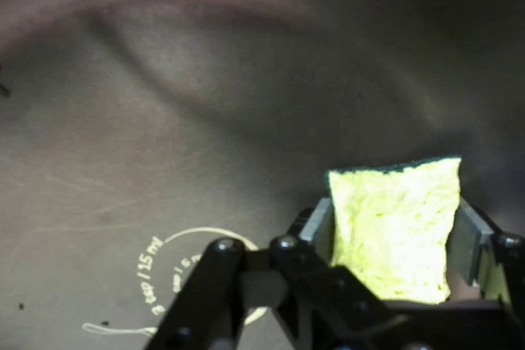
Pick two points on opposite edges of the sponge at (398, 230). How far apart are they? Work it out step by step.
Actual size ≈ 4.6 cm
Edges: (335, 230), (451, 230)
Size in pixels = 451 − 335 = 116 px
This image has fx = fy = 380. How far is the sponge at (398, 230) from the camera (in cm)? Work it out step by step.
Depth = focal length × actual size ÷ size in pixels = 380 × 4.6 ÷ 116 = 15.1 cm
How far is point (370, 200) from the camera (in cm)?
14.6
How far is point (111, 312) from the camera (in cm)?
17.5
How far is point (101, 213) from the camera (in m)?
0.16
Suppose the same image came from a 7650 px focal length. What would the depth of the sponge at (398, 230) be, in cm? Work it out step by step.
Depth = focal length × actual size ÷ size in pixels = 7650 × 4.6 ÷ 116 = 303.4 cm
